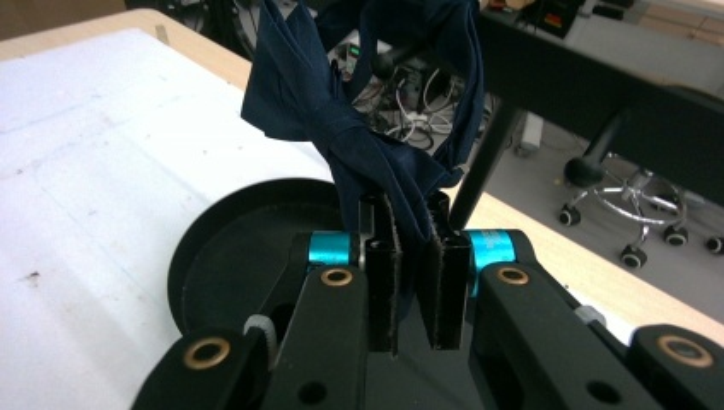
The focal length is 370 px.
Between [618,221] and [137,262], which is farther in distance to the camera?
[618,221]

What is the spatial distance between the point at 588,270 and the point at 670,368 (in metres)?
0.310

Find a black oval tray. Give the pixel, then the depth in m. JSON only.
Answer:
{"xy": [227, 257], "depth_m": 0.272}

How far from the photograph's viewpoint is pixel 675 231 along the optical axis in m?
1.226

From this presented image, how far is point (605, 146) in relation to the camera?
0.370 ft

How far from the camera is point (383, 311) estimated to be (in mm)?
84

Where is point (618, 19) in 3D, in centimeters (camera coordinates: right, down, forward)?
(105.4, -75.7, 150.8)

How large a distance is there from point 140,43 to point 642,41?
165.2cm

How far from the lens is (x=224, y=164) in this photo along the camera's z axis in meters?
0.337

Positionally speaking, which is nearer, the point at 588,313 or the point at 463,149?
the point at 588,313

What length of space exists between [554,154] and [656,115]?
1.637m

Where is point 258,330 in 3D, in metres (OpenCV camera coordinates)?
(-0.017, 0.021, 0.061)

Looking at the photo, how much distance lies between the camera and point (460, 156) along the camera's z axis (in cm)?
11.2

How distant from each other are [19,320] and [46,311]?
14 mm

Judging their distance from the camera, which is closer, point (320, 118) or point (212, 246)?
point (320, 118)

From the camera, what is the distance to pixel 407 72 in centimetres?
158.0

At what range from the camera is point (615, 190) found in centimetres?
132.0

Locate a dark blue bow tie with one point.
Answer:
[359, 110]

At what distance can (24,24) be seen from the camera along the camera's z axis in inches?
57.88
